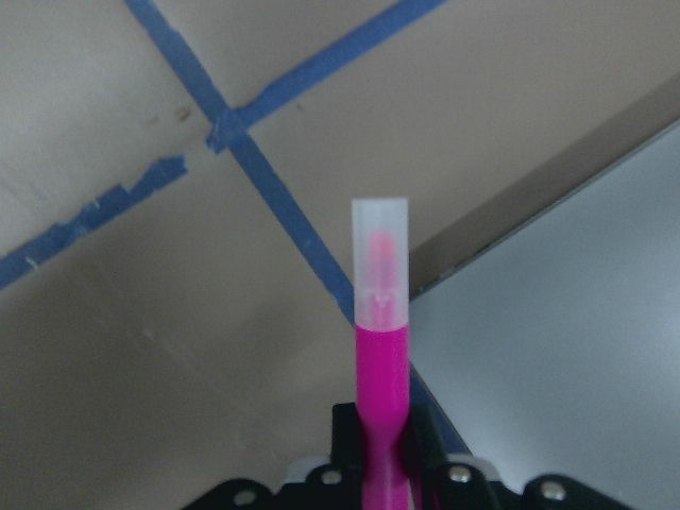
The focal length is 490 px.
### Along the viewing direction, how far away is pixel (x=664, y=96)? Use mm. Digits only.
215

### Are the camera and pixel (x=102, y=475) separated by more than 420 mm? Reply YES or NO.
NO

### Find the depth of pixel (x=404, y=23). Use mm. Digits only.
196

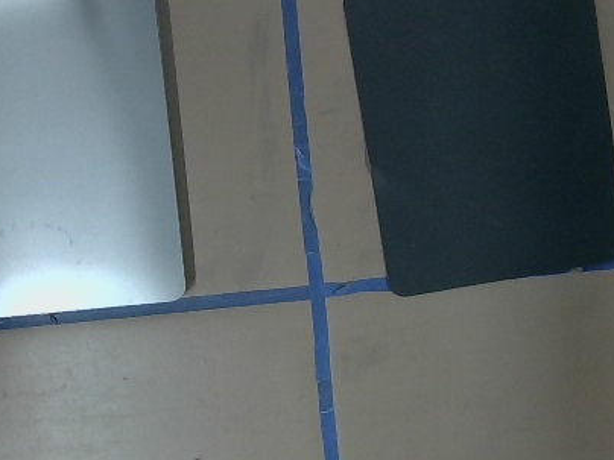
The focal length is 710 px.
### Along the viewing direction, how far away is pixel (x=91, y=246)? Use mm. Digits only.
470

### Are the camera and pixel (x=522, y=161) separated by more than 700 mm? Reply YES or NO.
NO

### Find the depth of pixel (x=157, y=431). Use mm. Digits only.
484

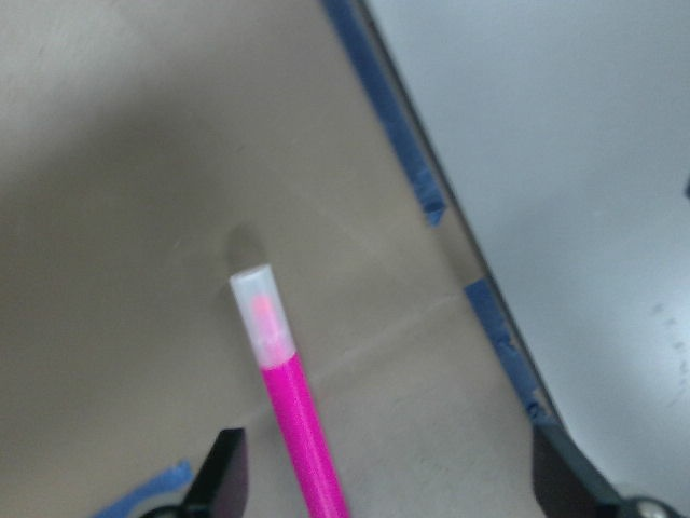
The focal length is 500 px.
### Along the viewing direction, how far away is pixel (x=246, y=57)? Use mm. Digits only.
179

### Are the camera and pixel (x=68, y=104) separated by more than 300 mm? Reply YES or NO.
NO

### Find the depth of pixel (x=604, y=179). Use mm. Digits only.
202

